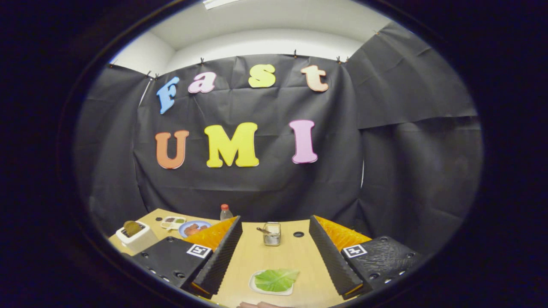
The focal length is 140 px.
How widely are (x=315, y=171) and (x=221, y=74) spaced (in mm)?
1082

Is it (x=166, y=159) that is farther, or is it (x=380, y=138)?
(x=166, y=159)

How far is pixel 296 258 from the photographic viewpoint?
40.5cm

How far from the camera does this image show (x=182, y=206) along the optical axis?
2.546ft

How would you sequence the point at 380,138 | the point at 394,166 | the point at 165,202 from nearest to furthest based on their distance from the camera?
the point at 394,166, the point at 380,138, the point at 165,202

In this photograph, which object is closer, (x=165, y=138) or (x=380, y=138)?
(x=380, y=138)

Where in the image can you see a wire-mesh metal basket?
(271,234)

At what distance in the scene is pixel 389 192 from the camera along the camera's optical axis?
1.819 ft

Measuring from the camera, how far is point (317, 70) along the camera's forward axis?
0.844 m

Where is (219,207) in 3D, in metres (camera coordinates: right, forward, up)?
(-0.402, 0.830, -0.406)

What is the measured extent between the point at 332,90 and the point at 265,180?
85.9 cm

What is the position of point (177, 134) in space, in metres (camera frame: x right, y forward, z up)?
(-0.729, 0.790, 0.179)

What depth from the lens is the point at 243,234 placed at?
0.595 m

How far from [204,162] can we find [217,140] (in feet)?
0.629

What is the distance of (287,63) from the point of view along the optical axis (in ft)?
2.777

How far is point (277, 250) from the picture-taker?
47.1 centimetres

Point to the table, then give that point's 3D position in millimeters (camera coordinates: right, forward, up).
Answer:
(295, 256), at (72, 418, -476)

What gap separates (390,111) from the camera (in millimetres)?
522

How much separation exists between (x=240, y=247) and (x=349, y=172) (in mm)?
831
